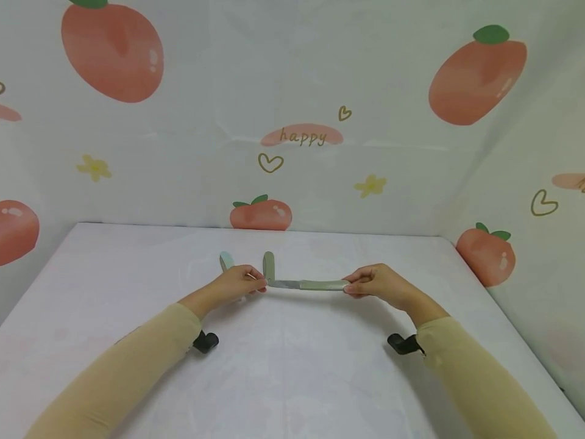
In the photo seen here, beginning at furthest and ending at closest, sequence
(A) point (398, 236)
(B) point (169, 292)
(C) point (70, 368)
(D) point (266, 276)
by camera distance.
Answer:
1. (A) point (398, 236)
2. (D) point (266, 276)
3. (B) point (169, 292)
4. (C) point (70, 368)

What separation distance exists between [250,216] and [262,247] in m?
0.092

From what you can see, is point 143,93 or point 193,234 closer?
point 143,93

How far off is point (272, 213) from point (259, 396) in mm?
420

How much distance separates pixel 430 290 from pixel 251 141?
537 millimetres

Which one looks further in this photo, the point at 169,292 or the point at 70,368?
the point at 169,292

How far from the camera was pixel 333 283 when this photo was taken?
58.5 cm

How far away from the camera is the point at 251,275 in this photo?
1.879ft

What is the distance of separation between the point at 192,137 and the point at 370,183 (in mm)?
406

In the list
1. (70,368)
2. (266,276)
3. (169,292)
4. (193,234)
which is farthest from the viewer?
(193,234)

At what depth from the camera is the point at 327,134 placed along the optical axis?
0.574 meters

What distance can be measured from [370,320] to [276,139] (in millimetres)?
440

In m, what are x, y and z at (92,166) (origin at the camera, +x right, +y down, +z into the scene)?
(-0.432, -0.127, 0.568)

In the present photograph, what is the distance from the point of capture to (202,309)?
450 millimetres

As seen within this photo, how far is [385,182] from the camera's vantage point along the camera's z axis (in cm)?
67.6

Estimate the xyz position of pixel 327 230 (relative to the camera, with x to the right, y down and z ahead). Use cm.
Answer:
(9.1, 3.1, 76.2)

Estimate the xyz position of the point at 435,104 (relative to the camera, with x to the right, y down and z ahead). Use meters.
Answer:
(0.263, -0.237, 0.563)

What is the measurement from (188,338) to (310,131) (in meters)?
0.462

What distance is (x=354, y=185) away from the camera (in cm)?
66.8

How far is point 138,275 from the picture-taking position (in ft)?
1.892

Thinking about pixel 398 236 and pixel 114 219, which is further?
pixel 398 236

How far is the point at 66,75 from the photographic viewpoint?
0.434 meters

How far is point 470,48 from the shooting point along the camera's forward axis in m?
0.495
